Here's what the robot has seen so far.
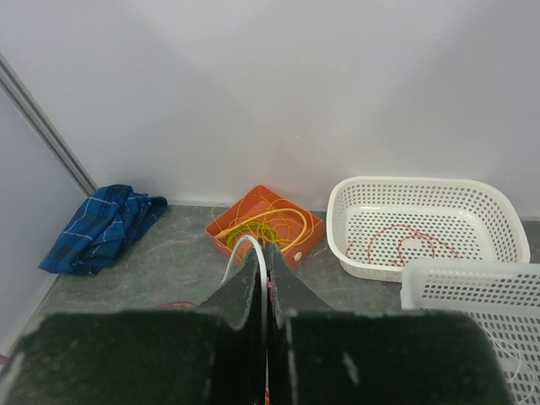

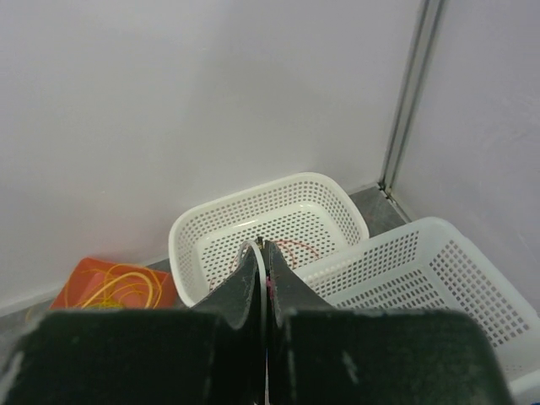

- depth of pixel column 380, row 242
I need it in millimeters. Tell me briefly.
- About 561mm from the camera.
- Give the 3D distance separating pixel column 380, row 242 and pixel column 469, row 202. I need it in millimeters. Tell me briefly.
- Best guess: 182mm.
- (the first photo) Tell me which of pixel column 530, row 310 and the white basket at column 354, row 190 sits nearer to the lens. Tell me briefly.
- Closer: pixel column 530, row 310
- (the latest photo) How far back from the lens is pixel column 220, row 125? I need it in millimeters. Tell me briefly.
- Somewhere near 562mm.
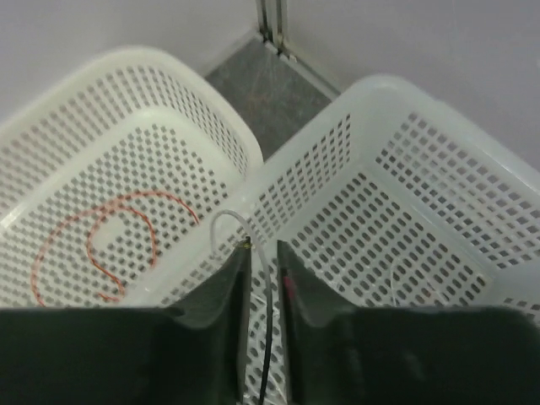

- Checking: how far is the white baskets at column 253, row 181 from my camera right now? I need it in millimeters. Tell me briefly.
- Roughly 265mm from the viewpoint.
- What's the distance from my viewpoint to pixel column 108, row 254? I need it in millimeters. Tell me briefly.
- About 362mm.
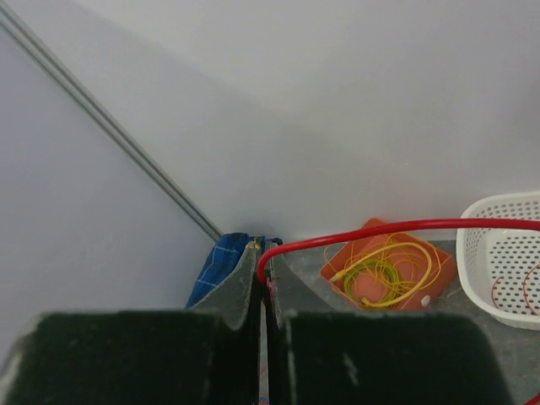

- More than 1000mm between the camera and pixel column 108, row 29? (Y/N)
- N
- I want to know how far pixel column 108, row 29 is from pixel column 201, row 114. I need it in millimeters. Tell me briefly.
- Around 223mm.
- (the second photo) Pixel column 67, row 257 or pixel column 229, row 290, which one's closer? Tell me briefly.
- It looks like pixel column 229, row 290 is nearer.
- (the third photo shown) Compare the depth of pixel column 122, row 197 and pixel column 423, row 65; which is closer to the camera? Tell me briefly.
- Closer: pixel column 423, row 65
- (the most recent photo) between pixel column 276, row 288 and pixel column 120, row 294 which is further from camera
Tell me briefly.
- It's pixel column 120, row 294.
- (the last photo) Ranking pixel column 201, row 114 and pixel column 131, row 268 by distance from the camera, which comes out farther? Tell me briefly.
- That's pixel column 131, row 268.
